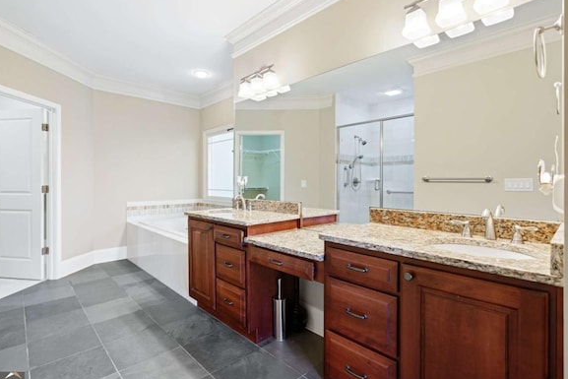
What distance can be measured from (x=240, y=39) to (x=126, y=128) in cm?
230

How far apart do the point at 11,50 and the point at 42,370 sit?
2.82 meters

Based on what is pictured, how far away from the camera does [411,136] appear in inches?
68.7

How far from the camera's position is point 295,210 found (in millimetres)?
2487

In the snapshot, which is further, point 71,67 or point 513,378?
point 71,67

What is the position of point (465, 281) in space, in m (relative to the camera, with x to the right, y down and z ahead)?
(0.67, 0.34, 1.10)

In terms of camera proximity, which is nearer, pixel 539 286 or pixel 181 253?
pixel 539 286

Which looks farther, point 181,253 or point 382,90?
point 181,253

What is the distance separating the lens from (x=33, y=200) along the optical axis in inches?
126

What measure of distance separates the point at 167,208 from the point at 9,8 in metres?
2.87

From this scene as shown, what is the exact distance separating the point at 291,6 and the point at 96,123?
10.0 feet

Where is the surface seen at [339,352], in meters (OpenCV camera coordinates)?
(0.28, 0.83, 1.50)

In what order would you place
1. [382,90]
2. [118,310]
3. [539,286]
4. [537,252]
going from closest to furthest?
[539,286], [537,252], [382,90], [118,310]

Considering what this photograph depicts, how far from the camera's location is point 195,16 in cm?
243

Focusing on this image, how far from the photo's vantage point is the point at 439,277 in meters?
1.15

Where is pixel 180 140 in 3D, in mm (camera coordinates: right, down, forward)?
(-1675, -798, 4602)

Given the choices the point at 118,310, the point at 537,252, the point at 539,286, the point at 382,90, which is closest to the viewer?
the point at 539,286

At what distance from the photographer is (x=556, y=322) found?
94 cm

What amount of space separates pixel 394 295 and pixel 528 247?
24.4 inches

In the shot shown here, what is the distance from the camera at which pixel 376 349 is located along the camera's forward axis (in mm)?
1359

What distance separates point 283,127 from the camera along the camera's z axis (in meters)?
2.62

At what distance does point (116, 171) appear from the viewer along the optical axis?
4.00 meters

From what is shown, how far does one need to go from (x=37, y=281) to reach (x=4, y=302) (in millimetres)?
607
